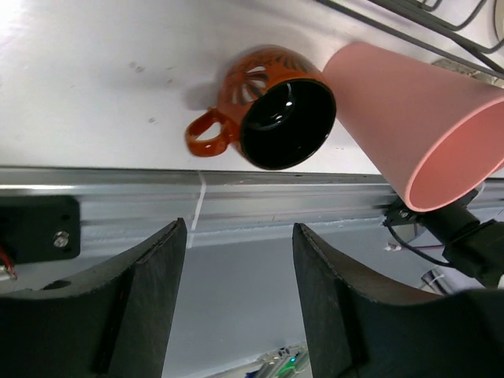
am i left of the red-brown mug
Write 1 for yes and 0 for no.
1
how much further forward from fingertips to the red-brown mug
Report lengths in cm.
12.4 centimeters
